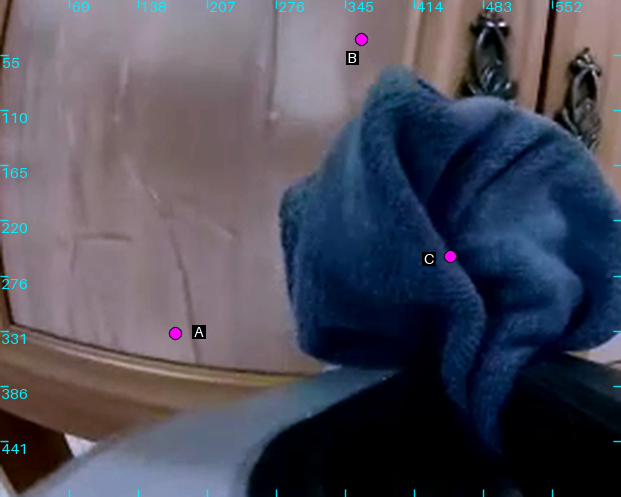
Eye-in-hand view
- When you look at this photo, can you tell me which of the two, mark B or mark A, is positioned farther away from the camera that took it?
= mark A
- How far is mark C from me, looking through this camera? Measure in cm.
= 8.0
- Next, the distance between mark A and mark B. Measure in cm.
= 13.6
